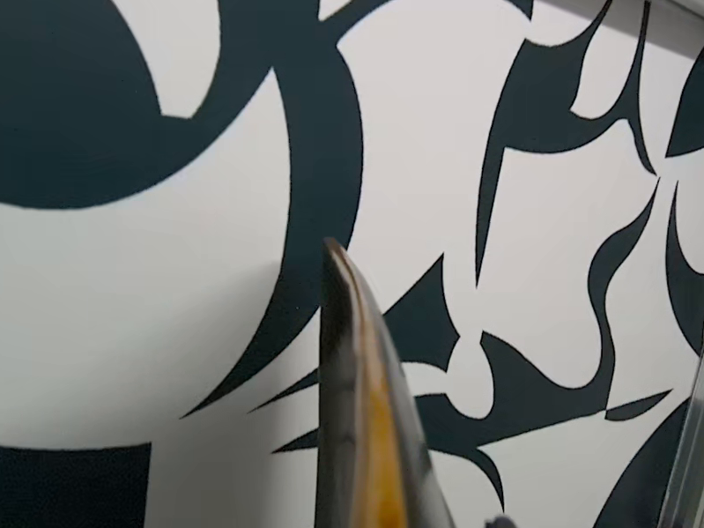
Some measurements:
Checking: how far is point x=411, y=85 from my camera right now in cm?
26.2cm

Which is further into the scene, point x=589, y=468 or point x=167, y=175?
point x=589, y=468

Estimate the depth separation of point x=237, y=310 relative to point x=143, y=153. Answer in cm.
3.7cm

